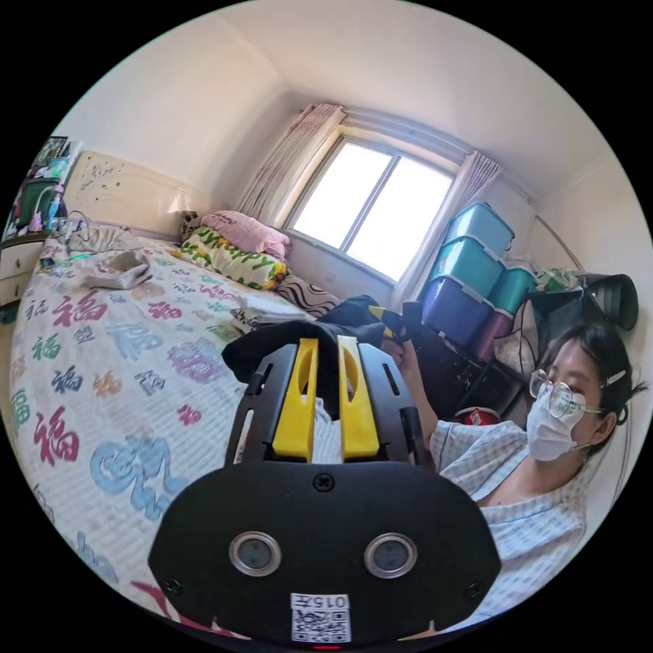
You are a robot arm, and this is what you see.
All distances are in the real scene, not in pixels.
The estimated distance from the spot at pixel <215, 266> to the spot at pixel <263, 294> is 0.45 m.
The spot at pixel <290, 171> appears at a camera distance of 1.64 m.
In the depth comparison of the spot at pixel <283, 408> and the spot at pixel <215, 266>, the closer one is the spot at pixel <283, 408>.
